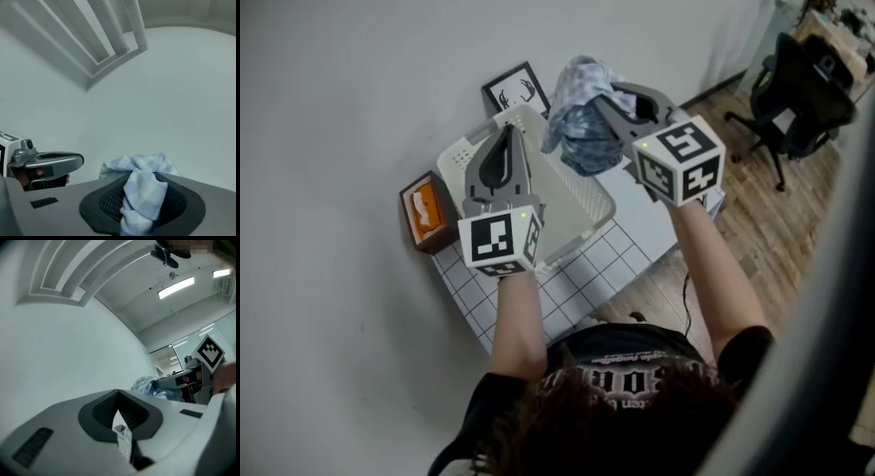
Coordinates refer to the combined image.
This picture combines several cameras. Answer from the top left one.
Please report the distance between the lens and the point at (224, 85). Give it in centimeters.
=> 33.0 cm
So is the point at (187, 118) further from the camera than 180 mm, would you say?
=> yes
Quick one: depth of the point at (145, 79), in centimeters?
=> 61.3 cm
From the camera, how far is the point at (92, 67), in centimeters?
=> 91.6 cm
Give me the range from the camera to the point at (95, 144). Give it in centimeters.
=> 64.0 cm
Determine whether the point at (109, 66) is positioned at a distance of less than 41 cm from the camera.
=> no
